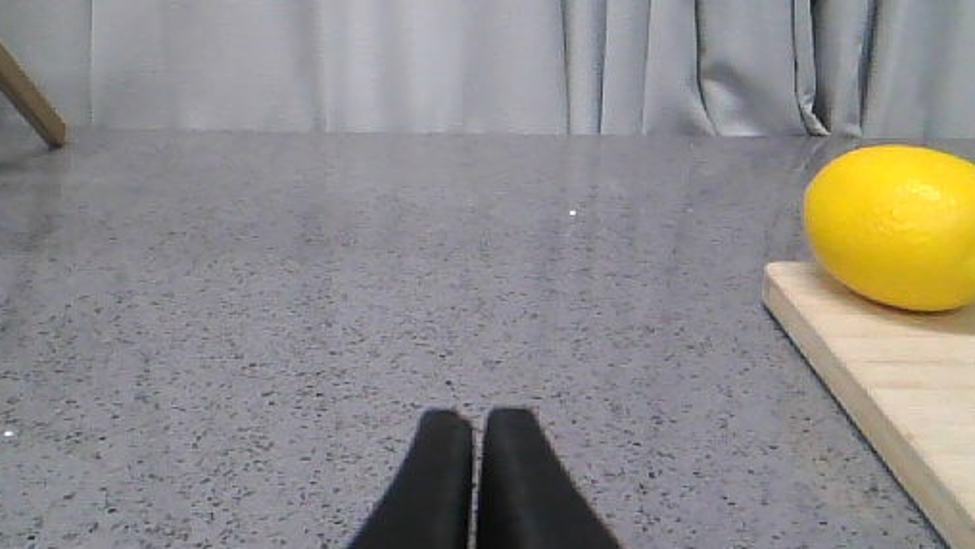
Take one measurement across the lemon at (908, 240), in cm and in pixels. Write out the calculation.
Physical size ≈ 6.6 cm
Endpoints: (893, 303), (931, 149)
Size in pixels = √((931 − 893)² + (303 − 149)²) = 159 px
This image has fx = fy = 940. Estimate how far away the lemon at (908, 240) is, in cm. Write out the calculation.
Depth = focal length × physical size ÷ size in pixels = 940 × 6.6 ÷ 159 = 39.0 cm
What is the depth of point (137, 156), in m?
0.681
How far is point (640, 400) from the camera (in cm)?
35.5
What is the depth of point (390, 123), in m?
0.774
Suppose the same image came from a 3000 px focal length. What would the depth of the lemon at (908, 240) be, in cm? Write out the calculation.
Depth = focal length × physical size ÷ size in pixels = 3000 × 6.6 ÷ 159 = 124.5 cm
